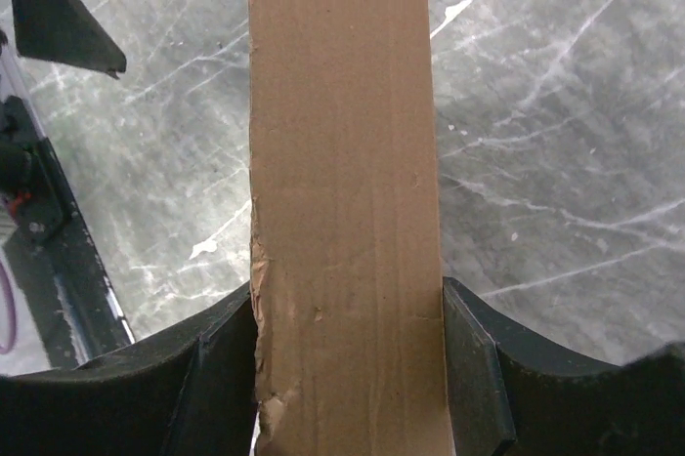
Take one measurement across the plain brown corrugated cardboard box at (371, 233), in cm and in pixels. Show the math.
Actual span ~ 5.0 cm
Opposite edges: (252, 236), (437, 232)
Span in the image = sqrt((437 - 252)**2 + (236 - 232)**2) = 185 px
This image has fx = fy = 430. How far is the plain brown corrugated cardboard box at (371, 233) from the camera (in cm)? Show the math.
Depth = focal length * actual span / span in the image = 430 * 5.0 / 185 = 11.6 cm
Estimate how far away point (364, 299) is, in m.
0.10
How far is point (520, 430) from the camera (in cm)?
6.4
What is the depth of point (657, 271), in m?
0.26
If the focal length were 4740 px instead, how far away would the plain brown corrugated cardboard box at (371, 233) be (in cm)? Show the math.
Depth = focal length * actual span / span in the image = 4740 * 5.0 / 185 = 128.1 cm
